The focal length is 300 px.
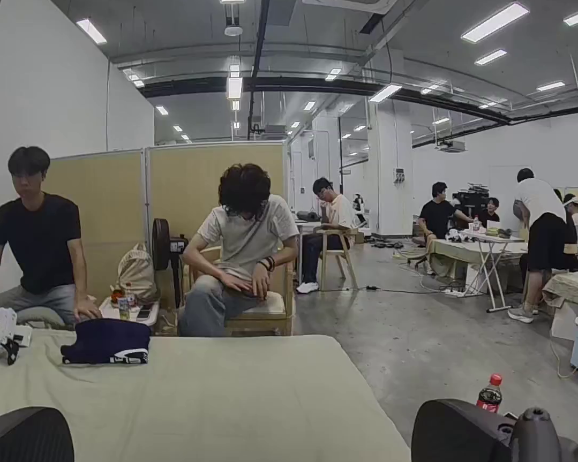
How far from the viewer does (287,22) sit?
240.24 inches

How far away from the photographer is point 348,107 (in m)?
7.405

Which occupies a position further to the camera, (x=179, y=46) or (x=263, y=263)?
(x=179, y=46)

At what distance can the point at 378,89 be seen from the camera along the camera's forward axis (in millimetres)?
6460

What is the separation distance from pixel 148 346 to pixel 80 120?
115.55 inches

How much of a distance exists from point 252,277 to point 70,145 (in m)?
2.506

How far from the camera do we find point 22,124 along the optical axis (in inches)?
65.89

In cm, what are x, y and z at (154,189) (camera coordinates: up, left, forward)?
(31.1, 93.3, 199.1)

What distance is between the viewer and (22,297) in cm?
113.5

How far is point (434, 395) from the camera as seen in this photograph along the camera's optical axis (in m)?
1.415

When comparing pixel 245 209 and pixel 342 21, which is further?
pixel 342 21

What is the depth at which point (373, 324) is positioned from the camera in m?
2.452

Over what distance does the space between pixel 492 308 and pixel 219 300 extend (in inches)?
112.42

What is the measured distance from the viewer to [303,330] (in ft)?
7.716

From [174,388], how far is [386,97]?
7.295 metres

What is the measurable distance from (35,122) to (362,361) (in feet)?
10.289

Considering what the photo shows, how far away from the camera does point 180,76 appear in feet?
20.355

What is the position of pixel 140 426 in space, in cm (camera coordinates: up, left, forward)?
(-45.9, 33.6, 55.2)

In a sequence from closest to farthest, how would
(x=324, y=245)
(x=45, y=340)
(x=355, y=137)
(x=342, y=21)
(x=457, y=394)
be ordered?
(x=45, y=340)
(x=457, y=394)
(x=324, y=245)
(x=342, y=21)
(x=355, y=137)

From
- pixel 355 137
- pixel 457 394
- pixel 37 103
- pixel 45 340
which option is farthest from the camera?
pixel 355 137

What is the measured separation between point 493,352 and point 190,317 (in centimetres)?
211.1

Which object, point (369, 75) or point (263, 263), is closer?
point (263, 263)

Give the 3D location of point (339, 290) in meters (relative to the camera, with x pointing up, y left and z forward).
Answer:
(-0.668, -0.587, 3.403)
